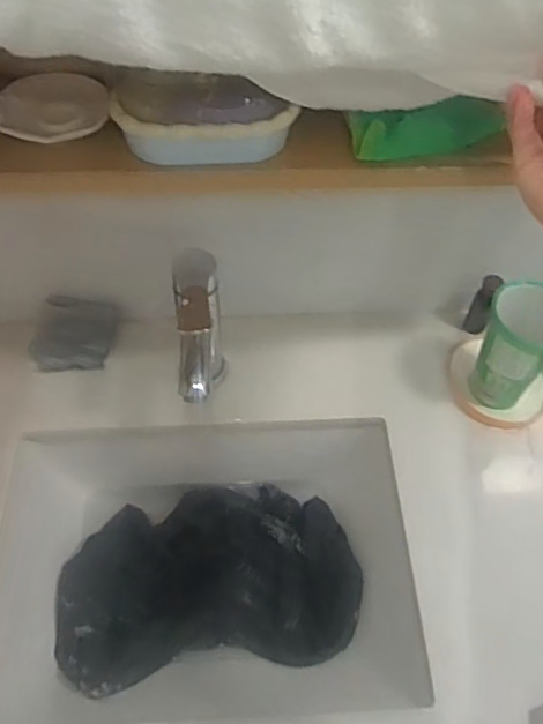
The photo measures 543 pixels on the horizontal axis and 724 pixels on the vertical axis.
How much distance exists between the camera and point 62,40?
0.334 m

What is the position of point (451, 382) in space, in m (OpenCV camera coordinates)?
(0.203, 0.023, 0.753)

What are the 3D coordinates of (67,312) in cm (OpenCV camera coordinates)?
(-23.4, -5.8, 75.6)

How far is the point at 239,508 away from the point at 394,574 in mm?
199

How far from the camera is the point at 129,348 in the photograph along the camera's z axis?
766mm

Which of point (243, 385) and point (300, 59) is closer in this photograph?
point (300, 59)

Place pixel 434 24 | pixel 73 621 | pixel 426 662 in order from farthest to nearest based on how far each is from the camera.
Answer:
1. pixel 73 621
2. pixel 426 662
3. pixel 434 24

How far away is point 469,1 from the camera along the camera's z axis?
0.335 metres

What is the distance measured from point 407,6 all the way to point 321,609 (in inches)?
23.07

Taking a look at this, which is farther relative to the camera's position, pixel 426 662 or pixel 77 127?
pixel 426 662

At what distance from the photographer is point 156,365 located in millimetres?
755

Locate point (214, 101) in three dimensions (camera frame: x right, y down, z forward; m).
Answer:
(-0.041, -0.185, 0.457)

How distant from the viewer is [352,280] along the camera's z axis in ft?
2.528

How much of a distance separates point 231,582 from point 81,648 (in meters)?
0.166

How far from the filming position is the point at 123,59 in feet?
1.154

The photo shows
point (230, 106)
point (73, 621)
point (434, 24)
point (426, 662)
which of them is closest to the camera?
point (434, 24)

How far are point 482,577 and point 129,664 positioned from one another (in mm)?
348

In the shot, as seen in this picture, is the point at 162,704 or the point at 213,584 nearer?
the point at 162,704

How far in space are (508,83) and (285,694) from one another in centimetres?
57.7

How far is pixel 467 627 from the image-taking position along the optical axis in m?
0.623

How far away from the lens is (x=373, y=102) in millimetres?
472

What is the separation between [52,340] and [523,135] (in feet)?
1.804

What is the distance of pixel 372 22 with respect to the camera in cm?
34.2
